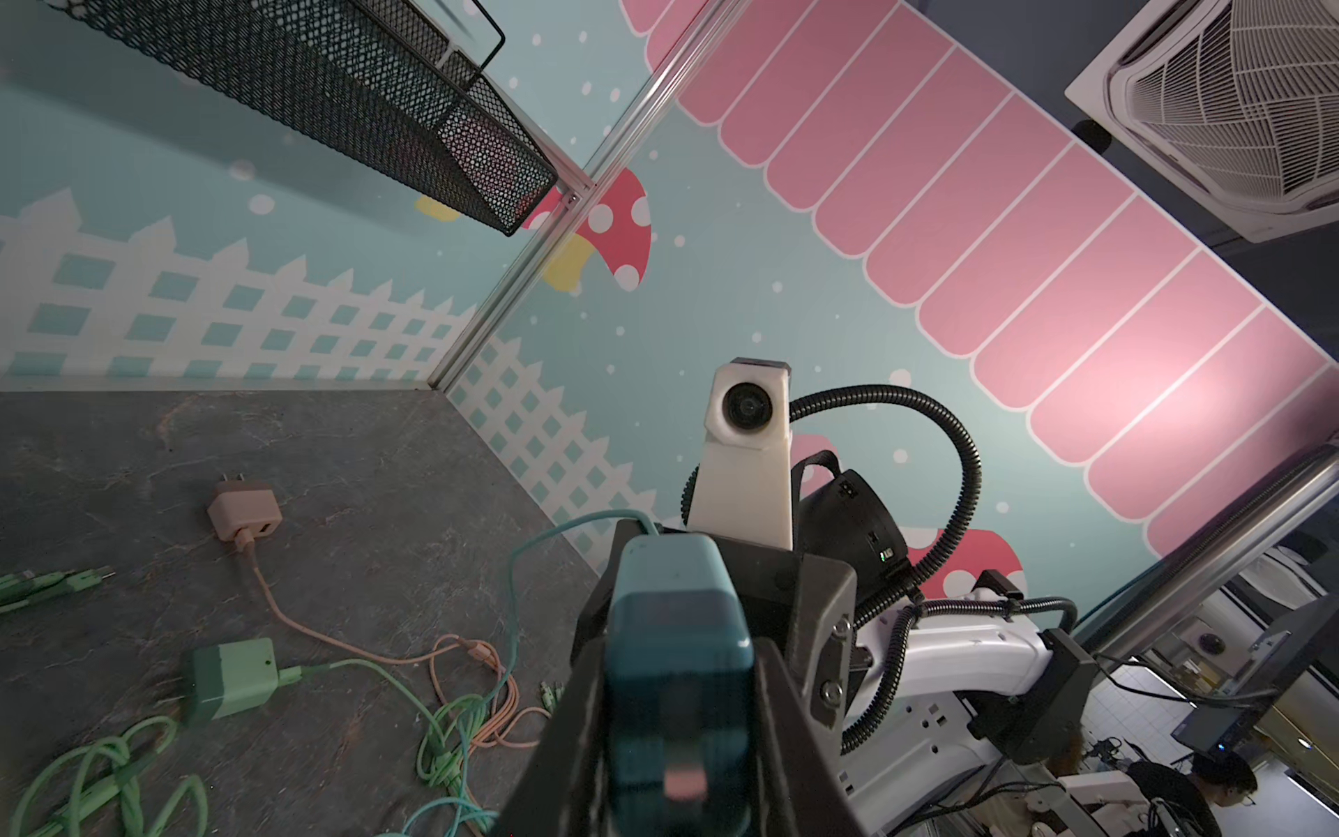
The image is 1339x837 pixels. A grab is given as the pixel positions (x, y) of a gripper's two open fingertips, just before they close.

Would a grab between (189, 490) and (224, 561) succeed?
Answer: No

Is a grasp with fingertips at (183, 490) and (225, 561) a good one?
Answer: No

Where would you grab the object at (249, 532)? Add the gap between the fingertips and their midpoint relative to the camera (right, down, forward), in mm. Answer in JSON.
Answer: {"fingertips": [[209, 488], [243, 558]], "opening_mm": 77, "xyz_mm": [-404, 99, 417]}

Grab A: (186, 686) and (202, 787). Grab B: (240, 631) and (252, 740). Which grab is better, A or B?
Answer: B

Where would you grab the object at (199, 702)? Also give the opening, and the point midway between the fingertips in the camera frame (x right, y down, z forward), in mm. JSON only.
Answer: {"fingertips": [[225, 754], [236, 627]], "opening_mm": 89, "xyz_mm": [-326, 193, 341]}

